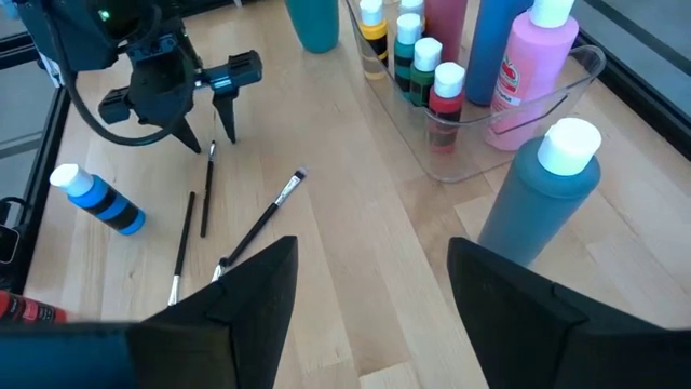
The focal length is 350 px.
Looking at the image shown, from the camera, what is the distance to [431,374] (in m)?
0.29

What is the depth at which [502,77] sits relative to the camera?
328 mm

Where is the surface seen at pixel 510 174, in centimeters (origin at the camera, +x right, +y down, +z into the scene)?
(11.3, -1.2, 23.8)

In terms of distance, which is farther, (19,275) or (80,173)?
(19,275)

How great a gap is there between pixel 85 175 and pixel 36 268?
0.503ft

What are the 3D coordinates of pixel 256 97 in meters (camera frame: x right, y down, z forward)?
(-0.123, -0.134, 0.497)

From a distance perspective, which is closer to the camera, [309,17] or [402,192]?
[402,192]

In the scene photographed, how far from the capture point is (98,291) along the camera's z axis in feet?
1.21

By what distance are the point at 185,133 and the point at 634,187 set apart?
1.624ft

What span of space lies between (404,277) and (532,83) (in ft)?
0.68

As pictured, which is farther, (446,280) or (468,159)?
(468,159)

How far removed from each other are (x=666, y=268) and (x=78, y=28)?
20.80 inches

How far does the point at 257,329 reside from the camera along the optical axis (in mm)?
71

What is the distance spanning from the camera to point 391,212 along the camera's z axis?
372 mm

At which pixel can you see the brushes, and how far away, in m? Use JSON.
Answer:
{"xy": [260, 220], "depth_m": 0.381}

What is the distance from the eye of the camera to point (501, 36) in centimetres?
34.6

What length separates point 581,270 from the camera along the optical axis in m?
0.31

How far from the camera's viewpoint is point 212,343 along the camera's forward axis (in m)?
0.05
